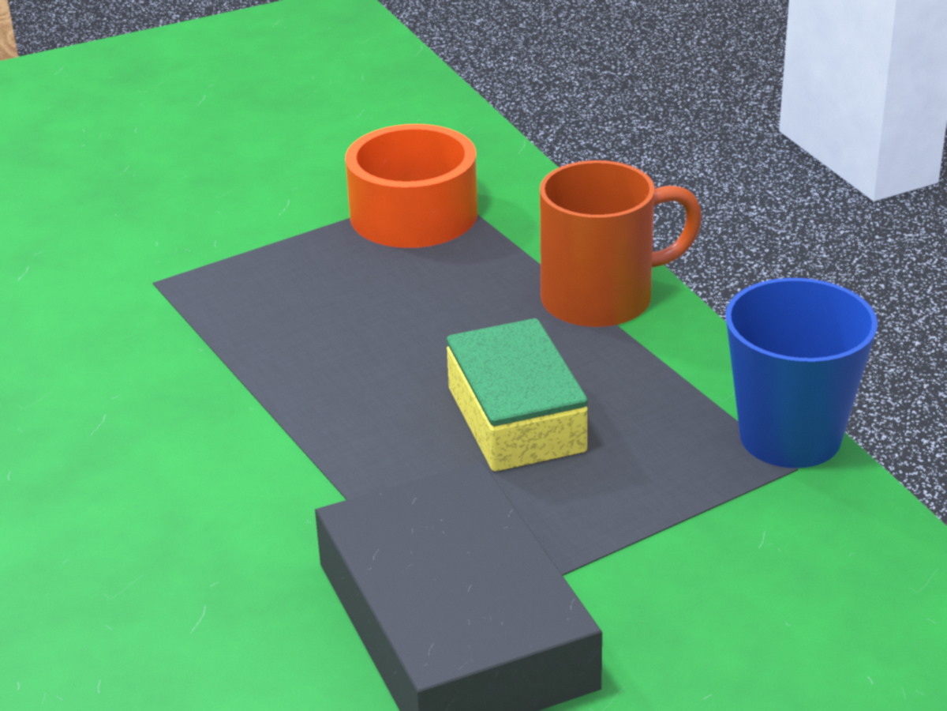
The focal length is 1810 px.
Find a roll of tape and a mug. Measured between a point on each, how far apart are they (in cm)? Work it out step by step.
Roll of tape: at (417, 201), depth ≈ 122.8 cm
Mug: at (604, 249), depth ≈ 112.8 cm
Offset across the image ≈ 12.6 cm
Depth offset = 122.8 - 112.8 = 10.0 cm
Total distance = sqrt(offset across the image^2 + depth offset^2) = sqrt(12.6^2 + 10.0^2) = 16.1 cm
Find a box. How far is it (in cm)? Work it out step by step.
Position in the image: (458, 597)
Opposite edges: (366, 649), (545, 551)
Apparent size = sqrt((545 - 366)^2 + (649 - 551)^2) = 204 px
Actual size ≈ 10.4 cm
Distance from the camera = focal length * actual size / apparent size = 1810 * 10.4 / 204 = 92.3 cm
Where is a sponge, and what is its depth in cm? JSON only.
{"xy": [517, 394], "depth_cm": 103.7}
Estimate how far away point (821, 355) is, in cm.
105.9
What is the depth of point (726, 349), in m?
1.139
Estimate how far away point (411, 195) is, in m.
1.225
